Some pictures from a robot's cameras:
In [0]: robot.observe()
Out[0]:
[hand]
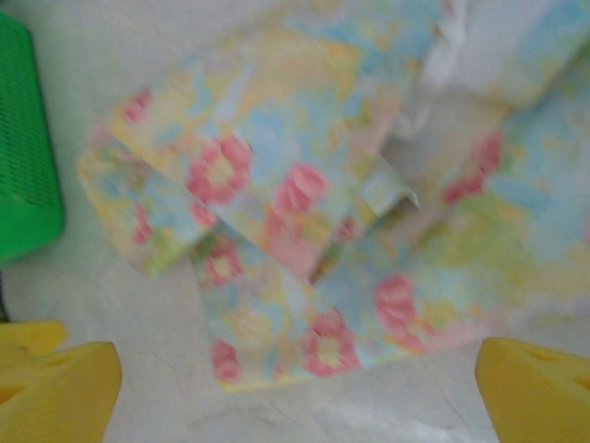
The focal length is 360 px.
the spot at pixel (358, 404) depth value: 25.4cm
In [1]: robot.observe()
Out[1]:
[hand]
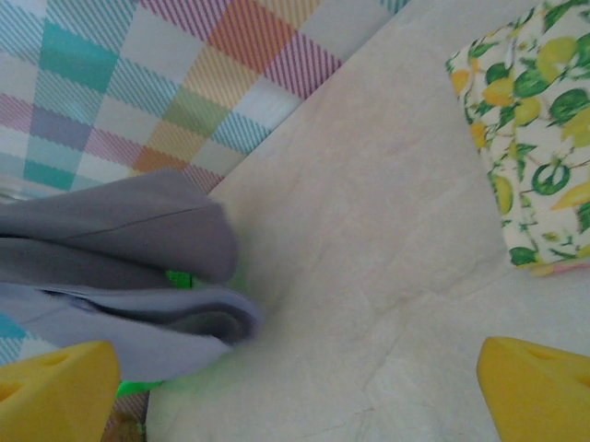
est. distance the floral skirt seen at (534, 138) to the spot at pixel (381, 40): 28.6cm
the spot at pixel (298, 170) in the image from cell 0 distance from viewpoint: 20.9cm
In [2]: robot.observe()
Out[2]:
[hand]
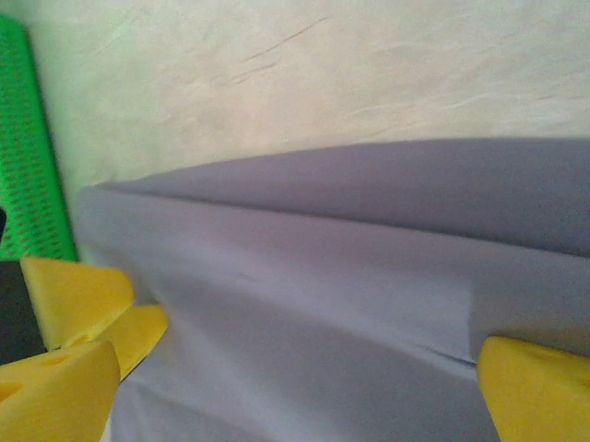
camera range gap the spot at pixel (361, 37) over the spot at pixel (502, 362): 3.7cm
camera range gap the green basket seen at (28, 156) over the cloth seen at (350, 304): 20.9cm
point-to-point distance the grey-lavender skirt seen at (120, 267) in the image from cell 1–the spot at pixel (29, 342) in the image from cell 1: 53.5cm
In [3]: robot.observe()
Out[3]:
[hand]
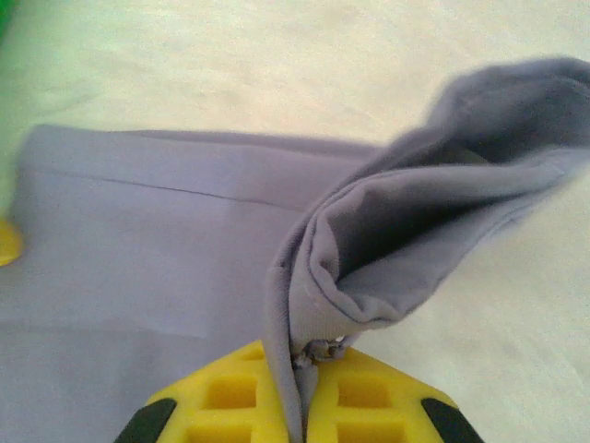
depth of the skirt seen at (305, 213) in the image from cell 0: 20.8cm
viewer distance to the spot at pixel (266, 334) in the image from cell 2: 17.6cm
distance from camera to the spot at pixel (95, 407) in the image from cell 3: 23.3cm
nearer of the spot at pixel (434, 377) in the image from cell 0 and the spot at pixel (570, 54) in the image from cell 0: the spot at pixel (570, 54) in the image from cell 0
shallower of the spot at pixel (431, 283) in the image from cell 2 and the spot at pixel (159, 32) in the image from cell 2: the spot at pixel (431, 283) in the image from cell 2
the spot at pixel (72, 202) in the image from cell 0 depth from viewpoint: 44.6cm
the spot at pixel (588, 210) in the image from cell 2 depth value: 8.6cm
